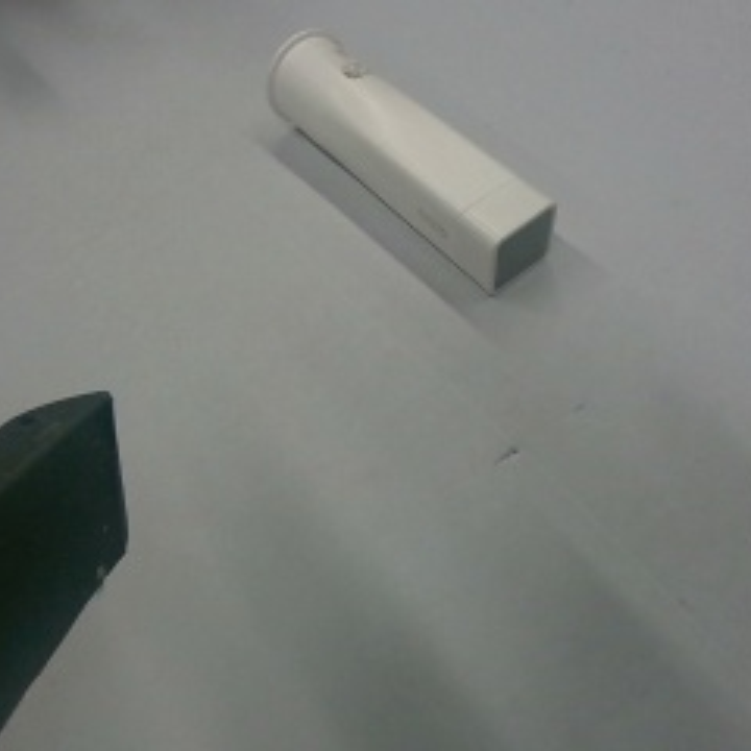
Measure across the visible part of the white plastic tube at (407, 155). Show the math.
Physical size ≈ 2.3 cm
Edge pixels: (376, 193), (438, 119)
Size in the image = √((438 − 376)² + (193 − 119)²) = 97 px
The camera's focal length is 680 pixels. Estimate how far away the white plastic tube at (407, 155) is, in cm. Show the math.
Distance = focal length × physical size / size in the image = 680 × 2.3 / 97 = 16.1 cm
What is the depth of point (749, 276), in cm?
15.8
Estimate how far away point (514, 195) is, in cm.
15.2
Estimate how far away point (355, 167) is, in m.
0.179
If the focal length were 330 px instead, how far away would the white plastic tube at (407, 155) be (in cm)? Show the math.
Distance = focal length × physical size / size in the image = 330 × 2.3 / 97 = 7.8 cm
